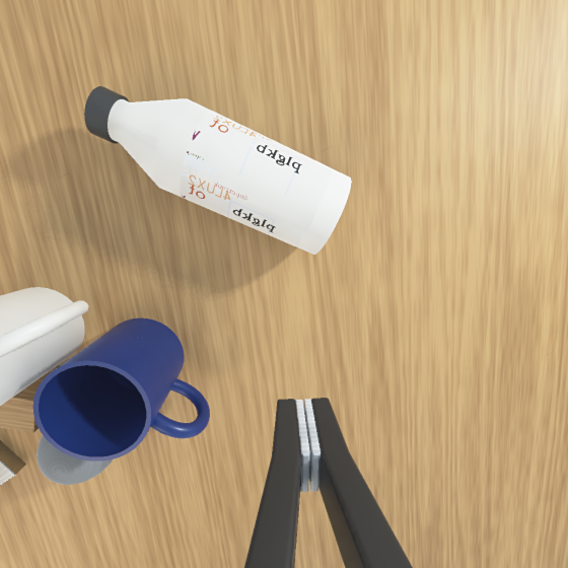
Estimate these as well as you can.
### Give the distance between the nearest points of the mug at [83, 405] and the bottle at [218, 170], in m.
about 0.106m

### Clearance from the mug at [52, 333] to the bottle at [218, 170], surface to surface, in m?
about 0.095m

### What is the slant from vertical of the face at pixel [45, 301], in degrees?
about 0 degrees

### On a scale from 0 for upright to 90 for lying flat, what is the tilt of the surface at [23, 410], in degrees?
about 90 degrees

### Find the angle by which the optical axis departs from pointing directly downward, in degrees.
about 13 degrees

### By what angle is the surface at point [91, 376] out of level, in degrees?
about 90 degrees

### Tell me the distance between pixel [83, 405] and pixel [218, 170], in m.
about 0.194m

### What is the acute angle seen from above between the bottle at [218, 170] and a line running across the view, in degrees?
about 23 degrees

